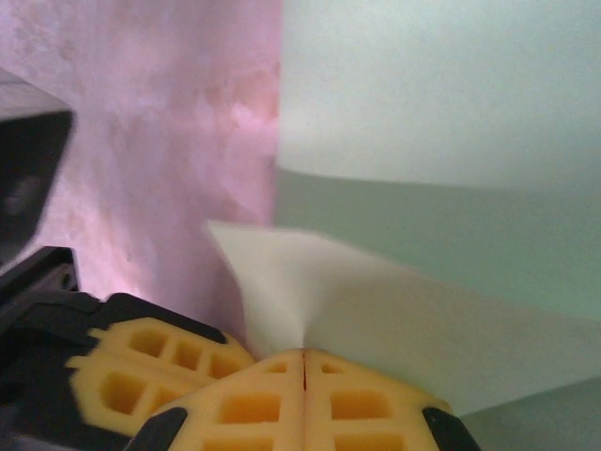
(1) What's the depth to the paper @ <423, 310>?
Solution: 7.2 cm
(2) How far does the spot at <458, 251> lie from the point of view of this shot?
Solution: 7.2 cm
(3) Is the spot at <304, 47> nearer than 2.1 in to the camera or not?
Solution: No
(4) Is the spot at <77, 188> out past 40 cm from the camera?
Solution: No
